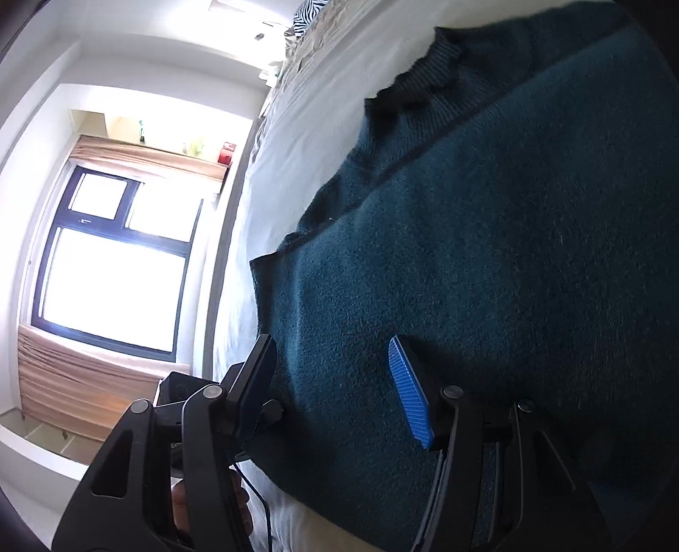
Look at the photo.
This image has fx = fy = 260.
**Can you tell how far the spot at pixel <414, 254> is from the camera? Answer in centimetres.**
~13.8 centimetres.

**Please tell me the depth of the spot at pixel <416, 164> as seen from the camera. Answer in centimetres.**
~15.0 centimetres.

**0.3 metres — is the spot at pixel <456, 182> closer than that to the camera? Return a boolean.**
True

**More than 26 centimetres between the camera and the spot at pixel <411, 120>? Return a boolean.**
False

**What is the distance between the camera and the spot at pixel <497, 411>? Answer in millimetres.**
~68 millimetres.

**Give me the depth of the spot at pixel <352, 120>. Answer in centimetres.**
~23.9 centimetres.

